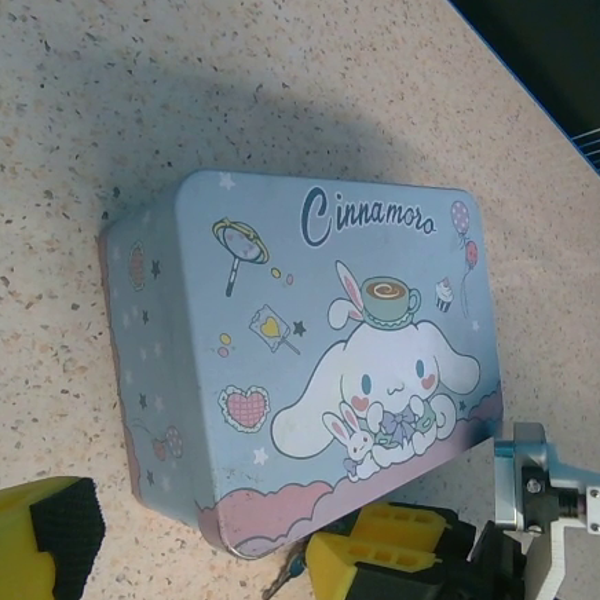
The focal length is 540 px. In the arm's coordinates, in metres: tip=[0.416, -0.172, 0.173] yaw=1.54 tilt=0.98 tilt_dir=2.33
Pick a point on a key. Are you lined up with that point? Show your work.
Key: at (281, 581)
Where the gripper would land if lowered straight down: (58, 444)
Gap right in the image: about 0.107 m
Gap up in the image: about -0.073 m
Image right, in the arm's axes = (cos(yaw), sin(yaw)) = (cos(1.54), sin(1.54)) = (0.031, 1.000)
Image up, in the arm's axes = (-sin(yaw), cos(yaw)) = (-1.000, 0.031)
Move = gap right * image right + gap up * image up = 0.107 * (0.031, 1.000) + (-0.073) * (-1.000, 0.031) = (0.076, 0.105) m
Goal = tip + move = (0.416, -0.172) + (0.076, 0.105) = (0.492, -0.067) m
Length of the move = sqrt(0.076^2 + 0.105^2) = 0.130 m
Lined up (within 0.02 m)? 0.130 >= 0.02, so no
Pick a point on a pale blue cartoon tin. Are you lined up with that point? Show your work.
Pale blue cartoon tin: at (326, 354)
Where the gripper would land if lowered straight down: (58, 444)
Gap right in the image: about 0.067 m
Gap up in the image: about 0.035 m
Image right, in the arm's axes = (cos(yaw), sin(yaw)) = (cos(1.54), sin(1.54)) = (0.031, 1.000)
Image up, in the arm's axes = (-sin(yaw), cos(yaw)) = (-1.000, 0.031)
Move = gap right * image right + gap up * image up = 0.067 * (0.031, 1.000) + 0.035 * (-1.000, 0.031) = (-0.033, 0.068) m
Goal = tip + move = (0.416, -0.172) + (-0.033, 0.068) = (0.383, -0.104) m
Length of the move = sqrt((-0.033)^2 + 0.068^2) = 0.076 m
Lined up (within 0.02 m)? 0.076 >= 0.02, so no
